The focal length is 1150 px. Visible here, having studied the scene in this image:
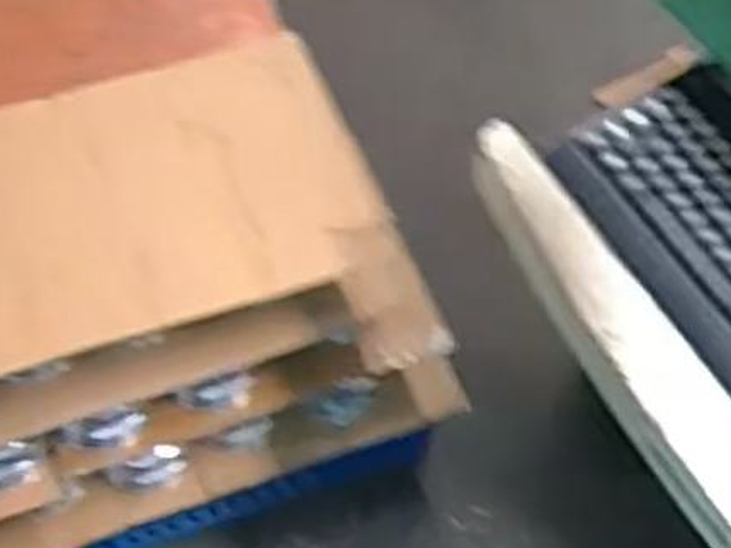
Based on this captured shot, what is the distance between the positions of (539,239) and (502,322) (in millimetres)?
673

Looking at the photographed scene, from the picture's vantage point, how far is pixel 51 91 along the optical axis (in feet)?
3.939

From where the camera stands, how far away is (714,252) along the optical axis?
2.980 feet

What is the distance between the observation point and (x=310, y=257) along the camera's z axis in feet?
3.745

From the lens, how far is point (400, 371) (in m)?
1.371

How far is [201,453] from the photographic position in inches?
51.96

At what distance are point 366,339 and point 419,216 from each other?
530 millimetres

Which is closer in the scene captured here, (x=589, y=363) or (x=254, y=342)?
(x=589, y=363)

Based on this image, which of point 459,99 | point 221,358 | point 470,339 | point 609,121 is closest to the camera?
point 609,121

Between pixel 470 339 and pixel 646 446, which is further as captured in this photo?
pixel 470 339

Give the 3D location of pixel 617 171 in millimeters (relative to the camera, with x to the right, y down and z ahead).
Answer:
(199, -81, 944)

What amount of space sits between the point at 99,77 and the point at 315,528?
25.48 inches

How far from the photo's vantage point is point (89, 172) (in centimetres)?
115.9

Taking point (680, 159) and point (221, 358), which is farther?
point (221, 358)

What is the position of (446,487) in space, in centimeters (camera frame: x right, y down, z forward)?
(10.6, 28.2, 152.4)

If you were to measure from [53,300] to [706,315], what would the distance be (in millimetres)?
597

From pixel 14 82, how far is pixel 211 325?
0.335 meters

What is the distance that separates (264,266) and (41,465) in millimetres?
331

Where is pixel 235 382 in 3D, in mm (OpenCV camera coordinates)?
(-143, 119, 1251)

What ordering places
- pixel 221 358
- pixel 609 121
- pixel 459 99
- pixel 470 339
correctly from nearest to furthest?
1. pixel 609 121
2. pixel 221 358
3. pixel 470 339
4. pixel 459 99

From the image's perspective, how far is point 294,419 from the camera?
134.3 centimetres

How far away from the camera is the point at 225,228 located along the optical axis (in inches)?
44.91

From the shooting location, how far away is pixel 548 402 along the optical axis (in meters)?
1.538
